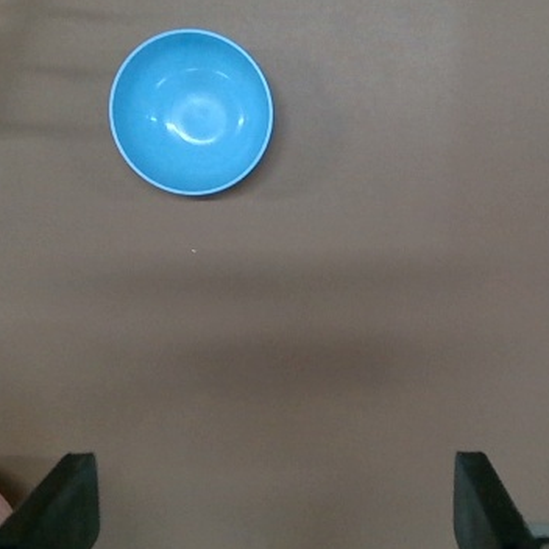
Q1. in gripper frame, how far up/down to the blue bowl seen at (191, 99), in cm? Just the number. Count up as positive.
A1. 15.1

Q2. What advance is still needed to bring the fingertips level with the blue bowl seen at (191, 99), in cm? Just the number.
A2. 38.0

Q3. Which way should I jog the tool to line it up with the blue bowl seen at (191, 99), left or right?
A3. left

